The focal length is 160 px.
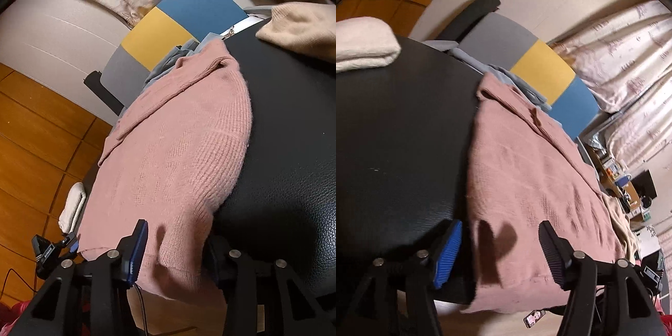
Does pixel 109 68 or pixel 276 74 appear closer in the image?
pixel 276 74

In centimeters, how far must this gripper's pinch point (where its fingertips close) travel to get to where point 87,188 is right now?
69.5

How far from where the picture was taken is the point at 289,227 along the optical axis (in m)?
0.07

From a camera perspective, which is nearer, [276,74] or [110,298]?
[110,298]

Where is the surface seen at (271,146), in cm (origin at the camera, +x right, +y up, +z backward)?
(8.4, 1.9, -10.8)

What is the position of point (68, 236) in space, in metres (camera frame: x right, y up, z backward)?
(-0.250, -0.164, -0.310)

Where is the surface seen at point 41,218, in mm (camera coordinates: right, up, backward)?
(-943, -350, -857)

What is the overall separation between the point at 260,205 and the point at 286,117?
0.271 feet

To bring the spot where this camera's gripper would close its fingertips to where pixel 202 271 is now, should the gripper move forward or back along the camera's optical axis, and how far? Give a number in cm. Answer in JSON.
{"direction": "back", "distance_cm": 3.2}

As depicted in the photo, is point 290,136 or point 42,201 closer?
point 290,136

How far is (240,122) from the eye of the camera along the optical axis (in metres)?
0.13

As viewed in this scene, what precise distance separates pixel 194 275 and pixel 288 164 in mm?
105

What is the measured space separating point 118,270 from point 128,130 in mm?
390

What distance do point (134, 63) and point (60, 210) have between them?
1203 mm

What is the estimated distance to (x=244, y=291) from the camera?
46mm

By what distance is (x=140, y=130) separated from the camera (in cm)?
35.0

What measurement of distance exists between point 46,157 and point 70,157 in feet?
0.78

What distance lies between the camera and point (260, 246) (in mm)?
82

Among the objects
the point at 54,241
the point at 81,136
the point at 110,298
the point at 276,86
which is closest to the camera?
the point at 110,298

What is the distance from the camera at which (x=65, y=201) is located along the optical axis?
1051mm

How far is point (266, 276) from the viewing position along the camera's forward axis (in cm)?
5.5

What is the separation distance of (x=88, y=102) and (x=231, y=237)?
1793mm

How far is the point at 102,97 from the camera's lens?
1227 millimetres

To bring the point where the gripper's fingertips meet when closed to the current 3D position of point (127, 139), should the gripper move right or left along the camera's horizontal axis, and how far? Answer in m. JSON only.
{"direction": "left", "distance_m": 0.117}

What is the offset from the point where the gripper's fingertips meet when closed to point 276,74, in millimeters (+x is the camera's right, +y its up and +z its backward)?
(122, 163, -6)

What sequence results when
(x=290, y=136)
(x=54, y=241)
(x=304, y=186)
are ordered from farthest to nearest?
(x=54, y=241) > (x=290, y=136) > (x=304, y=186)

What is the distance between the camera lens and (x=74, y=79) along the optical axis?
1.22m
